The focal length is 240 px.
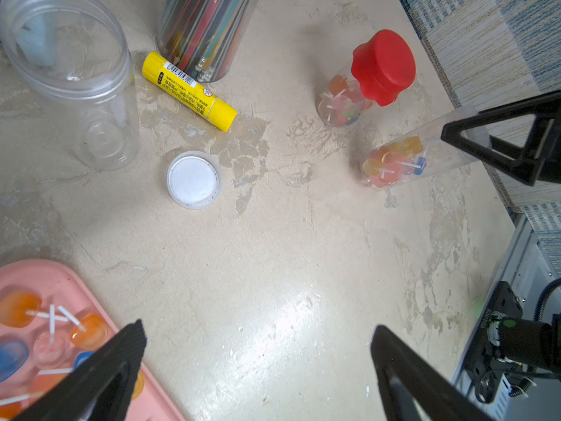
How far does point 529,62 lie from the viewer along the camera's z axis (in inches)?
18.58

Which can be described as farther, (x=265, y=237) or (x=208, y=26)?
(x=265, y=237)

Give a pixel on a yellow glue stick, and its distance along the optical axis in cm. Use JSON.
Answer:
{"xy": [188, 89], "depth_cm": 22.0}

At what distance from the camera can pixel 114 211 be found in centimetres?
19.5

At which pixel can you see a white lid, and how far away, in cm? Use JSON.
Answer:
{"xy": [193, 180], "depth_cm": 23.1}

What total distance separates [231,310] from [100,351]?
0.168m

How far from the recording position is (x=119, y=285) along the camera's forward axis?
7.44 inches

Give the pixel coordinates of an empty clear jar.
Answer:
[79,83]

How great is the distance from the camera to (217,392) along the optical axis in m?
0.216

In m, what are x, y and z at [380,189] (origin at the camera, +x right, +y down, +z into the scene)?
(0.147, -0.030, 0.368)

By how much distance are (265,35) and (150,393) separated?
39.0cm

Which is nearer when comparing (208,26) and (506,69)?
(208,26)

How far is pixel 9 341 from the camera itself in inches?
5.76

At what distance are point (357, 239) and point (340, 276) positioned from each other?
56 mm

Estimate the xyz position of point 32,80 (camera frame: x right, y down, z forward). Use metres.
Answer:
(-0.116, -0.057, 0.097)

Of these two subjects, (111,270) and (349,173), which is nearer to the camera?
(111,270)

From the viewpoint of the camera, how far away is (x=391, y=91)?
0.884ft

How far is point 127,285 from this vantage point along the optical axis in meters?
0.192

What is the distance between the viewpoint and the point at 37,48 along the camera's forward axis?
96mm

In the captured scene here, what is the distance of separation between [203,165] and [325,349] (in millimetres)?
237
